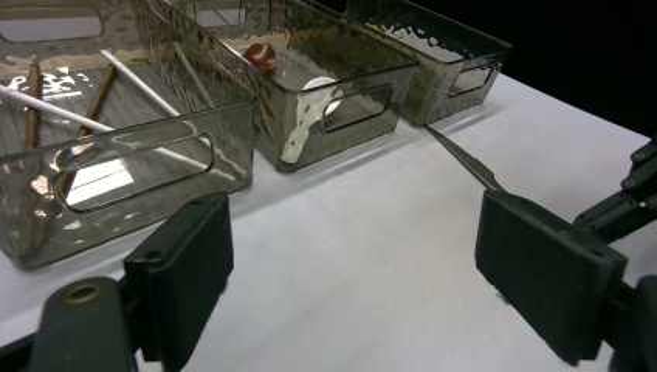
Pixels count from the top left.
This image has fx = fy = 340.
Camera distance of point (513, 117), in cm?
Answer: 43.9 centimetres
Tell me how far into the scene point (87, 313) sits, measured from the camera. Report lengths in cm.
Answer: 5.4 centimetres
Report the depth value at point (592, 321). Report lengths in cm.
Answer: 6.4 centimetres
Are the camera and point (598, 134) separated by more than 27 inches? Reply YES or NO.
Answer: NO
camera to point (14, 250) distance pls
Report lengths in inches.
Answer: 6.9 inches
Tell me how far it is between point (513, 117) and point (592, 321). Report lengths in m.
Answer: 0.438 metres
